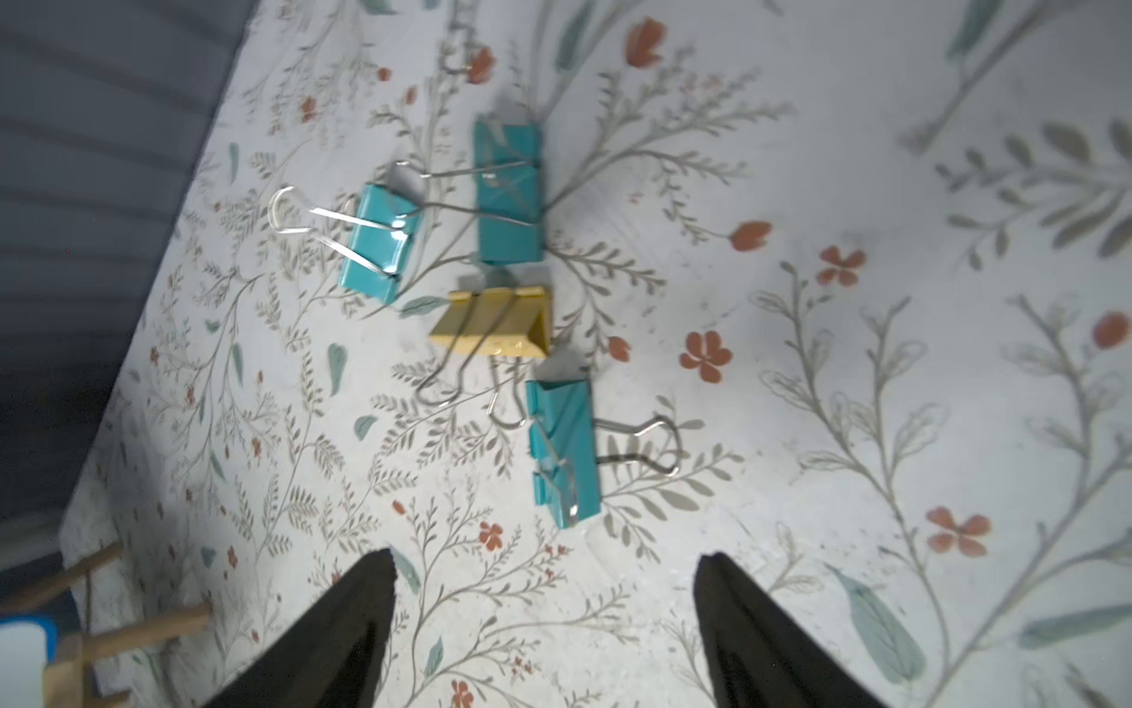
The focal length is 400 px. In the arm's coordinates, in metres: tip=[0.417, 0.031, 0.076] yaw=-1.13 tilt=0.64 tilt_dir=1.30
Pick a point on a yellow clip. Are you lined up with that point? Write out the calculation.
Yellow clip: pixel (496, 330)
Where the gripper would land if lowered straight down: (636, 476)
Error right in the picture ≈ -0.051 m
Error up in the picture ≈ 0.053 m
Picture right, in the arm's axes = (cos(yaw), sin(yaw)) = (cos(-1.13), sin(-1.13)) = (0.427, -0.904)
Picture up, in the arm's axes = (-sin(yaw), cos(yaw)) = (0.904, 0.427)
Move = error right · picture right + error up · picture up = -0.051 · (0.427, -0.904) + 0.053 · (0.904, 0.427) = (0.026, 0.069) m
New position = tip + move = (0.417, 0.031) + (0.026, 0.069) = (0.443, 0.100) m
Length of the move = √(0.026² + 0.069²) = 0.074 m
Lined up (within 0.02 m)? 0.074 ≥ 0.02, so no
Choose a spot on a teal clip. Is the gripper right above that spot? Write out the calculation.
Teal clip: pixel (559, 451)
Where the gripper would land if lowered straight down: (636, 476)
Error right in the picture ≈ -0.025 m
Error up in the picture ≈ 0.011 m
Picture right, in the arm's axes = (cos(yaw), sin(yaw)) = (cos(-1.13), sin(-1.13)) = (0.427, -0.904)
Picture up, in the arm's axes = (-sin(yaw), cos(yaw)) = (0.904, 0.427)
Move = error right · picture right + error up · picture up = -0.025 · (0.427, -0.904) + 0.011 · (0.904, 0.427) = (-0.001, 0.027) m
New position = tip + move = (0.417, 0.031) + (-0.001, 0.027) = (0.416, 0.058) m
Length of the move = √((-0.001)² + 0.027²) = 0.027 m
Lined up (within 0.02 m)? 0.027 ≥ 0.02, so no
